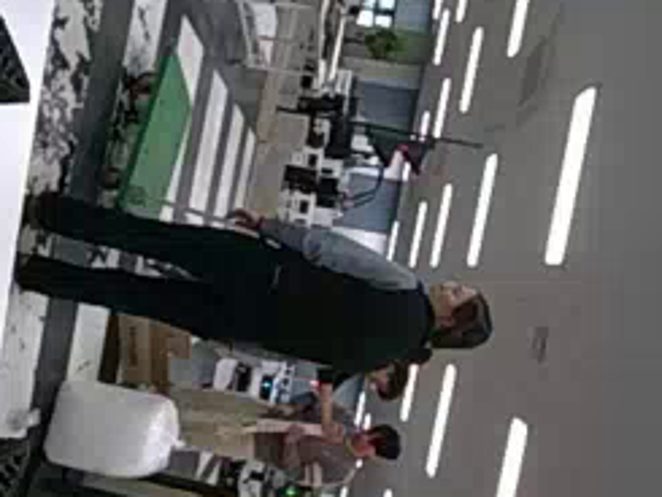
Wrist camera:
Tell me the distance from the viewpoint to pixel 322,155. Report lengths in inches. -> 381.7 inches
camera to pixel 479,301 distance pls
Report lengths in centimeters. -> 214.9 centimeters
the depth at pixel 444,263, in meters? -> 8.301 meters
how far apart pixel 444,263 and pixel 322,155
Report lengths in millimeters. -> 2779 millimeters
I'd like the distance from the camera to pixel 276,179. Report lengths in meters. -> 7.715 meters
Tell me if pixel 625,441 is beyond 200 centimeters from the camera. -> yes
